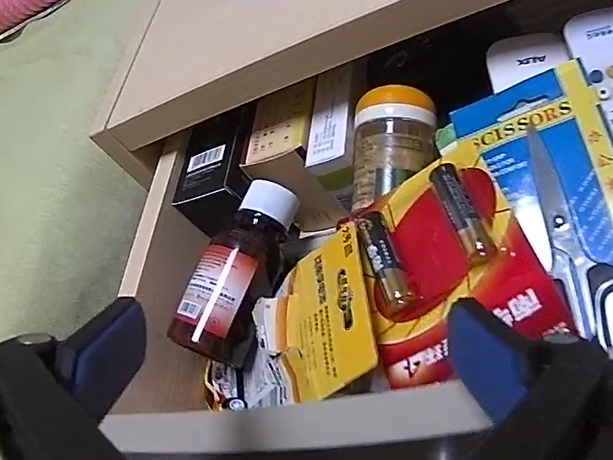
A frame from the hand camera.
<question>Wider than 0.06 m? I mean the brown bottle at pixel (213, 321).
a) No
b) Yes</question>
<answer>a) No</answer>
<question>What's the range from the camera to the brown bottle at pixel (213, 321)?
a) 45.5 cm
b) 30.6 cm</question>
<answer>b) 30.6 cm</answer>
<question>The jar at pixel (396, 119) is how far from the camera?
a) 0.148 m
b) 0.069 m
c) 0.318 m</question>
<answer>c) 0.318 m</answer>
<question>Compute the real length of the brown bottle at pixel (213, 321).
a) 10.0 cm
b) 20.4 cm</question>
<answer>a) 10.0 cm</answer>
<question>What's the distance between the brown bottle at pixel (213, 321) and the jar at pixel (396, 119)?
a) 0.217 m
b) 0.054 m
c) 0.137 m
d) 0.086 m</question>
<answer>c) 0.137 m</answer>
